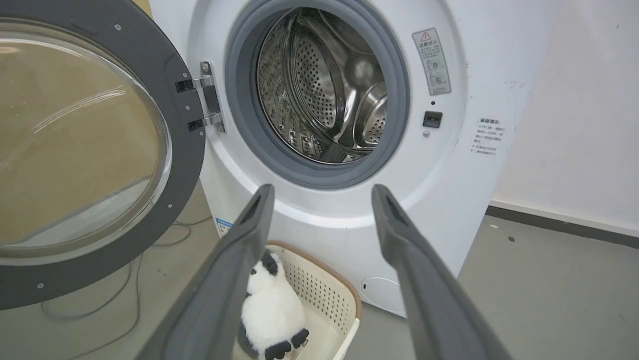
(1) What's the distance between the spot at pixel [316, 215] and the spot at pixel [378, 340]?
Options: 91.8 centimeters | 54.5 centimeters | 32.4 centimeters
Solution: 32.4 centimeters
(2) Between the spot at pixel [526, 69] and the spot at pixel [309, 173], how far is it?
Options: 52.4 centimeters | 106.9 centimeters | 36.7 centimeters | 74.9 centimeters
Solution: 36.7 centimeters
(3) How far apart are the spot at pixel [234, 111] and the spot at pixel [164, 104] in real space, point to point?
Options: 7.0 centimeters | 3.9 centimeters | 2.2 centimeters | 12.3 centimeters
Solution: 12.3 centimeters
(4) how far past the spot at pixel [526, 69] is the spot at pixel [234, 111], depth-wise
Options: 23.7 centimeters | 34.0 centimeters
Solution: 23.7 centimeters
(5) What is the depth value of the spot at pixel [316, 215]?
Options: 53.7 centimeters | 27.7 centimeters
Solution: 53.7 centimeters
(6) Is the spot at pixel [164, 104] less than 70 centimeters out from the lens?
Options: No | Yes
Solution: Yes
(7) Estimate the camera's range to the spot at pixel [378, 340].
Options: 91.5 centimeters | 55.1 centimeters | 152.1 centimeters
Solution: 55.1 centimeters
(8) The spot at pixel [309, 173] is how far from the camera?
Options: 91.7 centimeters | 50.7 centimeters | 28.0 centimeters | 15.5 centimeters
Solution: 50.7 centimeters
